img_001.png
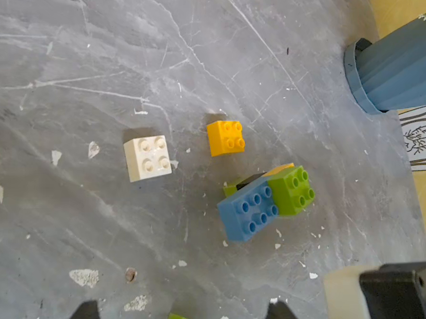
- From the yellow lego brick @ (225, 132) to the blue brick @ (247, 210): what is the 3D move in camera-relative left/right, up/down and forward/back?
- right by 0.8 centimeters, down by 6.0 centimeters, back by 6.4 centimeters
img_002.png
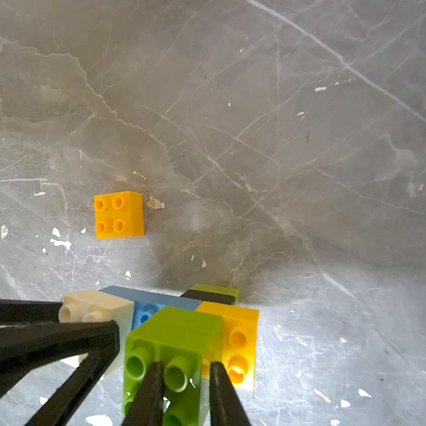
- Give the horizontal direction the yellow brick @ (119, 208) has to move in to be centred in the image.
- right
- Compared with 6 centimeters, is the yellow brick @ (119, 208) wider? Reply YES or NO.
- NO
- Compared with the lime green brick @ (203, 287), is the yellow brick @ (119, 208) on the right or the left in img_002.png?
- left
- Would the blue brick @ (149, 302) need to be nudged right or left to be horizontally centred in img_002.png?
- right
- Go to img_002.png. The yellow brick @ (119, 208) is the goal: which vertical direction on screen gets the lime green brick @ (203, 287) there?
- up
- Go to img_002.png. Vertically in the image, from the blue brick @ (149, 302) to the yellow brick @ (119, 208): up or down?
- up
